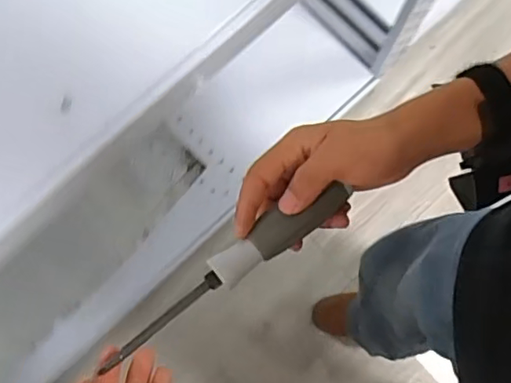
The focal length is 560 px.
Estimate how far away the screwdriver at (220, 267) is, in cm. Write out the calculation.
Opposite edges: (102, 363), (351, 194)
Real span across the view ≈ 19.9 cm
Apparent span = √((351 − 102)² + (363 − 194)²) = 301 px
Distance = focal length × real span ÷ apparent span = 560 × 19.9 ÷ 301 = 37.0 cm
